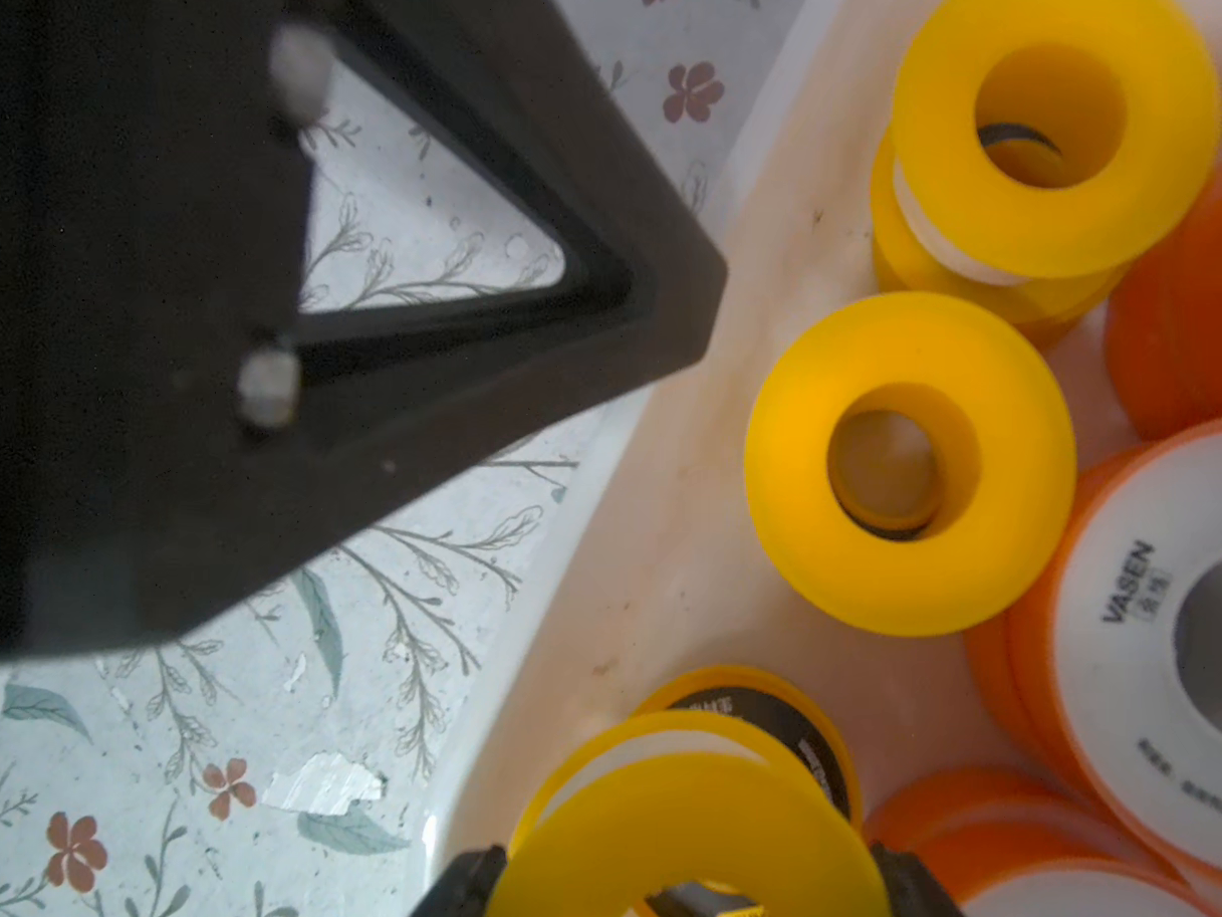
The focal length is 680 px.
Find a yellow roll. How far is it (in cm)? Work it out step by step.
Pixel: (916, 355)
Edge pixels: (744, 464), (1074, 464)
Apparent span = 1074 - 744 = 330 px
Actual span: about 5.7 cm
Distance = focal length * actual span / apparent span = 680 * 5.7 / 330 = 11.7 cm
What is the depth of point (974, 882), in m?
0.11
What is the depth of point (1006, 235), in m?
0.12
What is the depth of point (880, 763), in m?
0.16
